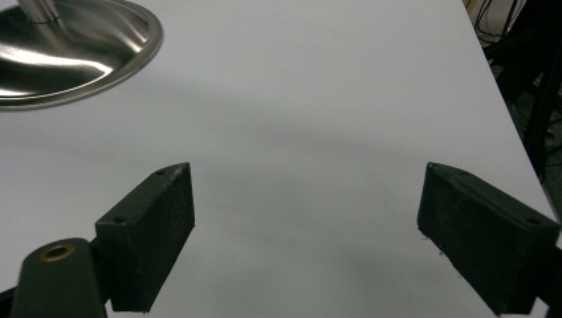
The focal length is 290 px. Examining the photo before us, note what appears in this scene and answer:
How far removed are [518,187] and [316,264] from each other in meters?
0.114

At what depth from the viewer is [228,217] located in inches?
5.07

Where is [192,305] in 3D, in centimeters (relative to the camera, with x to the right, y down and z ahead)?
(-3.3, 5.5, 10.6)

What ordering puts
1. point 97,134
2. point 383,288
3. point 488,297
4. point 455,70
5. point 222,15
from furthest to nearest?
point 222,15, point 455,70, point 97,134, point 383,288, point 488,297

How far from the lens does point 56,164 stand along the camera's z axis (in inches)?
5.61

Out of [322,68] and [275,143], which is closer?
[275,143]

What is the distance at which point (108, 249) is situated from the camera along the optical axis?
6.1 centimetres

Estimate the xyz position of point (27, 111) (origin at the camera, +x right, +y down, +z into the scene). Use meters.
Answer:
(-0.146, -0.027, 0.165)

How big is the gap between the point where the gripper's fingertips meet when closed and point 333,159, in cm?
4.4

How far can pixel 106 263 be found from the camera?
6.1 centimetres

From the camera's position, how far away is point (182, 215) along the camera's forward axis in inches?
3.33

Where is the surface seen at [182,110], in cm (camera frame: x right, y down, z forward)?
(-5.8, -2.8, 17.0)

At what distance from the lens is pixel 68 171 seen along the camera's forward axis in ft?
0.462

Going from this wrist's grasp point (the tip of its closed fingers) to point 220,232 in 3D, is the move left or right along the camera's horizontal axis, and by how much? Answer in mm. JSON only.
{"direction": "left", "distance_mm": 35}

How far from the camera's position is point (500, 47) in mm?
725

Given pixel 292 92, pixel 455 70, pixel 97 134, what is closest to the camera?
pixel 97 134

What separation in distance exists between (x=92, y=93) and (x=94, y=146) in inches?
1.73

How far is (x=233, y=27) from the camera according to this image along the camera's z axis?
0.230 m

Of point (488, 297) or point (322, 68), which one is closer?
point (488, 297)

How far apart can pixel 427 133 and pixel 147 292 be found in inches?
6.28

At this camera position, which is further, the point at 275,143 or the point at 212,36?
the point at 212,36

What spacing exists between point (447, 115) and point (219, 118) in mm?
138

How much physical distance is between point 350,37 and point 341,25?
0.019 metres

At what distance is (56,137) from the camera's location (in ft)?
0.505

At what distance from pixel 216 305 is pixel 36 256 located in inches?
2.64

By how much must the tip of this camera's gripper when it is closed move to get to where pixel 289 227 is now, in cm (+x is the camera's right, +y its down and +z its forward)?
(-0.5, 2.4, 1.5)

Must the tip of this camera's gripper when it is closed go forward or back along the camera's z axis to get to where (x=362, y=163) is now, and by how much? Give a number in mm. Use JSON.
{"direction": "forward", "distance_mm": 38}
